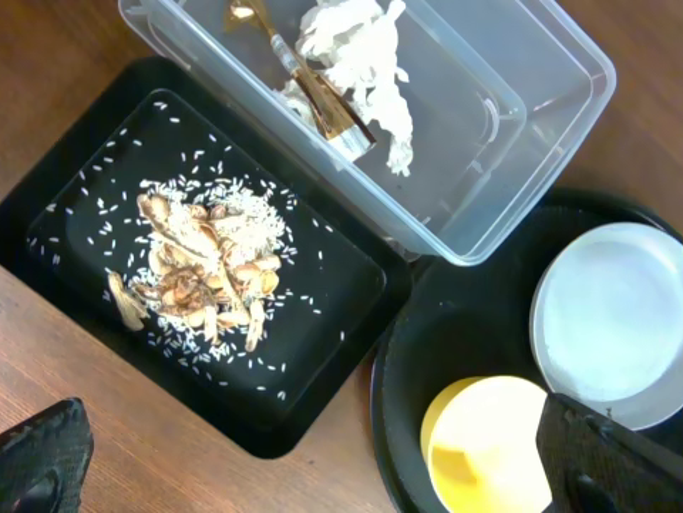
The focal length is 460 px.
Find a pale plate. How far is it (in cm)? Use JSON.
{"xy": [622, 322], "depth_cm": 43.1}
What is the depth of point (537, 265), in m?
0.422
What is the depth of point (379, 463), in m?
0.383
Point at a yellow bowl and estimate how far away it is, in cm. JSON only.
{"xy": [480, 425], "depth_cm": 40.4}
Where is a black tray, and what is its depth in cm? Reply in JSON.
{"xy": [154, 118], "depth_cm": 36.6}
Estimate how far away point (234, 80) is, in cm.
30.5
